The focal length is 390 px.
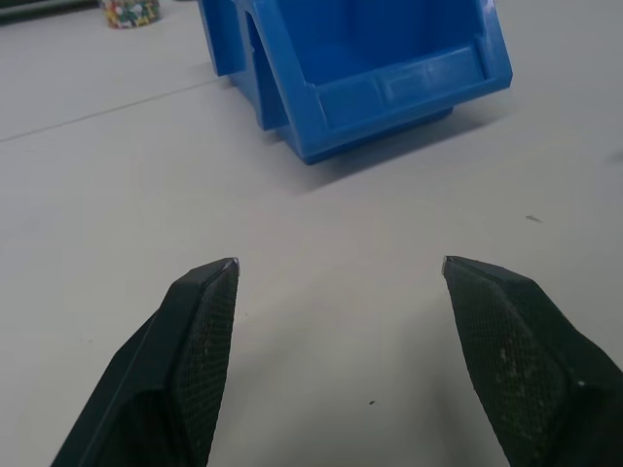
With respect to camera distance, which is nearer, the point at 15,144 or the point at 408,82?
the point at 408,82

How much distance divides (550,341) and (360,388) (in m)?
0.062

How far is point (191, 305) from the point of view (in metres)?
0.072

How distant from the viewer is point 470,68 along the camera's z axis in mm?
183

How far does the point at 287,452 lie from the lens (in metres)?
0.098

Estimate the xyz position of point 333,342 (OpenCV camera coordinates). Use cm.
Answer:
(0.7, 3.4, 12.1)

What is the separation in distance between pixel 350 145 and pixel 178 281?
0.139m

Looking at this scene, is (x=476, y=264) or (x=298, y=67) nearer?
(x=476, y=264)

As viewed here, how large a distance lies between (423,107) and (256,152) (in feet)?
0.290

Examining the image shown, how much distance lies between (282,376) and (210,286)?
46 millimetres

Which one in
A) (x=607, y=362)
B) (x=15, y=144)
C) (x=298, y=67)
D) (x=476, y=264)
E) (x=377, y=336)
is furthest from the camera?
(x=15, y=144)

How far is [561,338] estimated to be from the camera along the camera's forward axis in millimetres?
63

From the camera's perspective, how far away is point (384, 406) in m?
0.108

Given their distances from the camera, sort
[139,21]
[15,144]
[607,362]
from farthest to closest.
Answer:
[139,21] > [15,144] > [607,362]

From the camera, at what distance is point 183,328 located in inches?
2.64

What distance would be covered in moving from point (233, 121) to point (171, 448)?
7.94 inches

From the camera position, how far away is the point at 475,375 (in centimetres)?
8.5

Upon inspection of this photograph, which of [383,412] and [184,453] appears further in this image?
[383,412]

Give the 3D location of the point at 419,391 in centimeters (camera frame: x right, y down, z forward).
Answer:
(3.1, 4.5, 10.8)

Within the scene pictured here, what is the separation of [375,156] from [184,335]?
0.155 m

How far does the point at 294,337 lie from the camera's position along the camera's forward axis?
12.2cm

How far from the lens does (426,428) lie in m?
0.102

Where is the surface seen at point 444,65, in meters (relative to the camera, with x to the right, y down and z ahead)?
(0.062, -0.080, 0.179)
